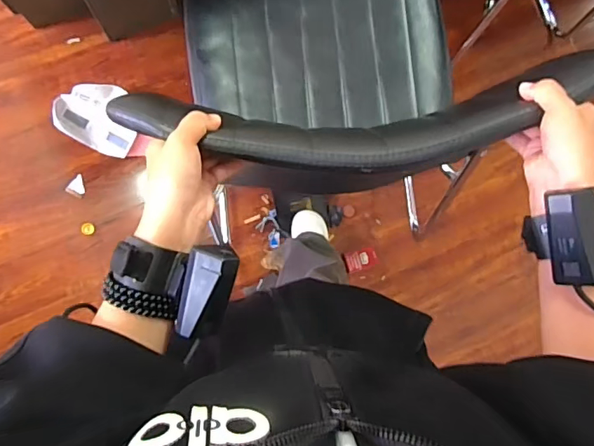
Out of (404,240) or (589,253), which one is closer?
(589,253)

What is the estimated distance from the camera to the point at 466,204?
136.1 cm

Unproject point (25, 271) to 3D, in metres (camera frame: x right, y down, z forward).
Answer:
(-0.685, 0.123, 1.256)

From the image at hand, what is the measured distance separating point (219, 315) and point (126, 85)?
112.1cm

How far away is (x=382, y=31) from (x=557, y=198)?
0.57 m

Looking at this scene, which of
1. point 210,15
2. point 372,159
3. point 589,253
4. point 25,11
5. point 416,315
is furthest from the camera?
point 25,11

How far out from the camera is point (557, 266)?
36.2 centimetres

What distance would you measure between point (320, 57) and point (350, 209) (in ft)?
2.01

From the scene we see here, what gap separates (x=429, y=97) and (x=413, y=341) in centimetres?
44.4

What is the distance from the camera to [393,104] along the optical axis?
0.81 metres

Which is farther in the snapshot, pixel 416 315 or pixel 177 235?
pixel 416 315

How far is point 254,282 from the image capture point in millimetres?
1328

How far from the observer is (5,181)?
4.490ft

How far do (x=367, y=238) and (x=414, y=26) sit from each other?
68.1 centimetres

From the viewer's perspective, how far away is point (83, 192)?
4.254 feet

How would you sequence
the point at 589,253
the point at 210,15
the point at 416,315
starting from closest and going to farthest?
the point at 589,253
the point at 416,315
the point at 210,15

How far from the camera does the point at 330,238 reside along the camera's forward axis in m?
1.34

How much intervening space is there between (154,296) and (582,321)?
326 mm

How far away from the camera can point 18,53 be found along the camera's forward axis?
1.30 m

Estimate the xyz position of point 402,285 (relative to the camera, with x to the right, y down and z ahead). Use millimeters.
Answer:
(300, 178, 1411)

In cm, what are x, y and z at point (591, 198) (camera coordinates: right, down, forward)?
(20.6, -1.7, 34.8)

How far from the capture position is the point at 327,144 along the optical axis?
16.47 inches

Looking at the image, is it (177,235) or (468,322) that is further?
(468,322)
